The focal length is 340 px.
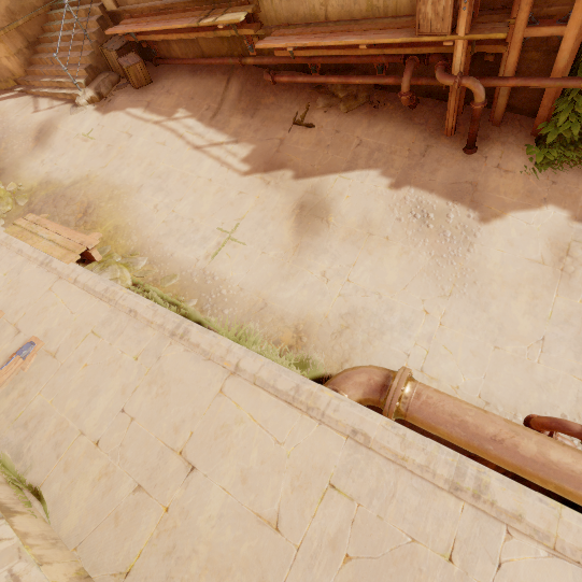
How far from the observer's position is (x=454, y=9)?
5.21m

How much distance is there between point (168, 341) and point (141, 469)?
1583mm

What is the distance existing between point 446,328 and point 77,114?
10964mm

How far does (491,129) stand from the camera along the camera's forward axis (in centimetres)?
664

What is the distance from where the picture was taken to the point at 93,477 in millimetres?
4071

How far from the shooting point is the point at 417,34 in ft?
18.6

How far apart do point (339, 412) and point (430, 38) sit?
6041mm

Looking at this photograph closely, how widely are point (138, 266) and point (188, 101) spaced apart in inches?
198

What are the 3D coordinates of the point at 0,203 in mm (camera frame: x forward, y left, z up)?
(8239, 7126, 2148)

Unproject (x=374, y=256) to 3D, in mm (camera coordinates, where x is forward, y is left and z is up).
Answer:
(6280, -1521, 638)

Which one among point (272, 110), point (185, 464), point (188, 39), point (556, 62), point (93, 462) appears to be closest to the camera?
point (185, 464)

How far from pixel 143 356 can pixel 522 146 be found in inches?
297

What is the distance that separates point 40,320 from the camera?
18.8 ft

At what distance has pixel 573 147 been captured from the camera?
617 cm

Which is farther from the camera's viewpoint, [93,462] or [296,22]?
[296,22]

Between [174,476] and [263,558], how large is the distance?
1256 millimetres

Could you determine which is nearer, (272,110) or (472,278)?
(472,278)

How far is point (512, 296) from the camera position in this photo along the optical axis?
18.3ft

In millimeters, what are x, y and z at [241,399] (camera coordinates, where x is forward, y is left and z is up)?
(4115, 591, -1279)

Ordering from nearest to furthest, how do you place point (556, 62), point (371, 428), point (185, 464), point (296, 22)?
point (371, 428) → point (185, 464) → point (556, 62) → point (296, 22)

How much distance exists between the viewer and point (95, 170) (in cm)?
850

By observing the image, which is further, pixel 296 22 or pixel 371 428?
pixel 296 22

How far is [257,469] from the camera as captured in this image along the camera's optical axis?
367cm
